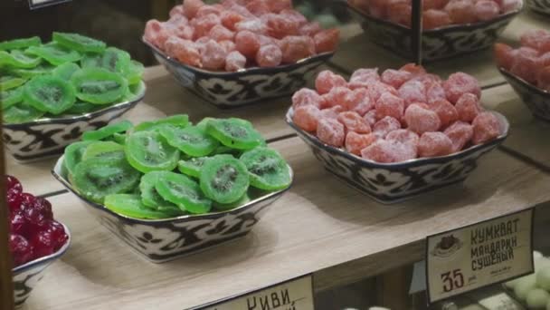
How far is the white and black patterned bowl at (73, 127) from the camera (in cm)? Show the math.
Edges: (3, 139), (143, 97)
Actual size ~ 10.8 cm
Size in the image = sqrt((143 - 3)**2 + (139 - 97)**2) = 146 px
Focal length ~ 1400 px
Distance = focal length * actual size / size in the image = 1400 * 10.8 / 146 = 103.6 cm
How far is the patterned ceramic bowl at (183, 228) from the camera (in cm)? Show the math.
Edges: (54, 165), (279, 198)
Actual size ~ 14.7 cm
Size in the image = sqrt((279 - 54)**2 + (198 - 165)**2) = 227 px
Distance = focal length * actual size / size in the image = 1400 * 14.7 / 227 = 90.7 cm
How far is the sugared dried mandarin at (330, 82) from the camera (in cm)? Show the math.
Edges: (315, 88), (344, 77)
Actual size ~ 2.3 cm
Size in the image = sqrt((344 - 315)**2 + (88 - 77)**2) = 31 px
Distance = focal length * actual size / size in the image = 1400 * 2.3 / 31 = 103.9 cm
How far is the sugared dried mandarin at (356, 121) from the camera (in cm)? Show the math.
Edges: (344, 111), (364, 133)
Actual size ~ 2.1 cm
Size in the image = sqrt((364 - 344)**2 + (133 - 111)**2) = 30 px
Distance = focal length * actual size / size in the image = 1400 * 2.1 / 30 = 98.0 cm
